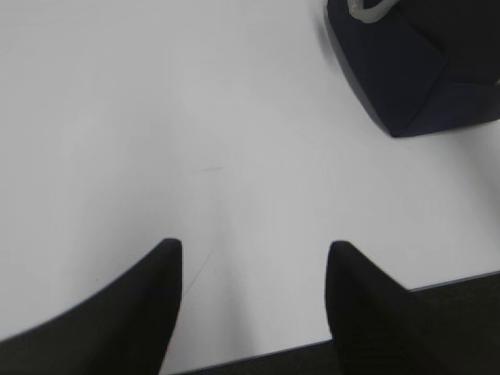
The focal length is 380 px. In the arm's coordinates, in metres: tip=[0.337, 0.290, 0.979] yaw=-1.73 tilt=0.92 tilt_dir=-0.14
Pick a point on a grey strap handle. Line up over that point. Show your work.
Grey strap handle: pixel (372, 15)
Where the gripper would land: (262, 361)
Offset right in the picture ≈ 0.122 m
Offset up in the picture ≈ 0.332 m
Picture right, in the arm's axes = (cos(yaw), sin(yaw)) = (cos(-1.73), sin(-1.73)) = (-0.159, -0.987)
Picture up, in the arm's axes = (-sin(yaw), cos(yaw)) = (0.987, -0.159)
Move = offset right * picture right + offset up * picture up = 0.122 * (-0.159, -0.987) + 0.332 * (0.987, -0.159) = (0.308, -0.173) m
Target = tip + move = (0.337, 0.290) + (0.308, -0.173) = (0.645, 0.117) m
Length of the move = sqrt(0.308^2 + (-0.173)^2) = 0.353 m
Lined up before moving (within 0.02 m)? 0.353 >= 0.02, so no
